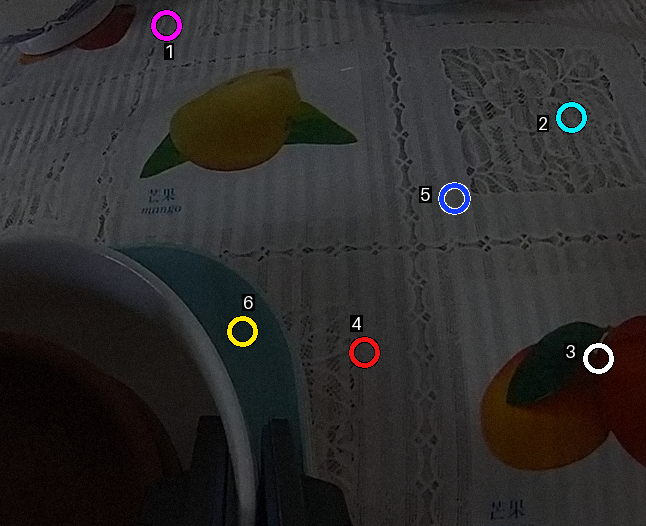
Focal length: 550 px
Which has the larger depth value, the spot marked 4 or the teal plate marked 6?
The spot marked 4
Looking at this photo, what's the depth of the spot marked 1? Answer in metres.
0.283 m
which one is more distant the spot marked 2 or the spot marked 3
The spot marked 2
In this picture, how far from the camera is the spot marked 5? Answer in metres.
0.198 m
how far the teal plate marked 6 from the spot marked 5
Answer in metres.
0.101 m
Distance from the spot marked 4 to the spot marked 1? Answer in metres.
0.222 m
